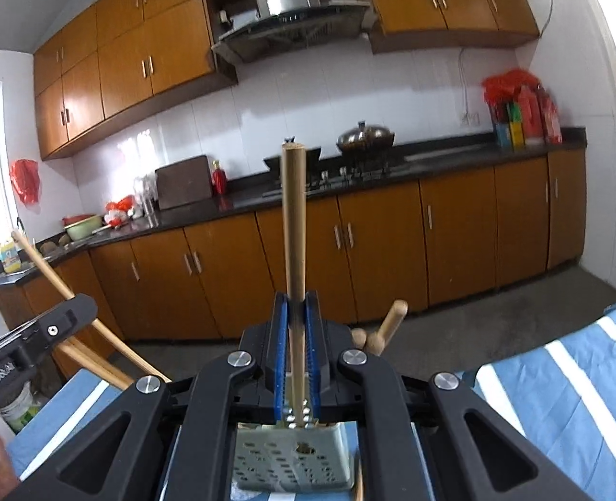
**Tell me the distance between pixel x=386, y=9 and pixel x=242, y=314. Give it in feet. Round it. Digits only.**
6

**what is distance of pixel x=265, y=127 to the camera
Give it in feet. Round it. Digits only.**
6

**Compare the depth of pixel x=386, y=9 and pixel x=155, y=149. Which is farther?**
pixel x=155, y=149

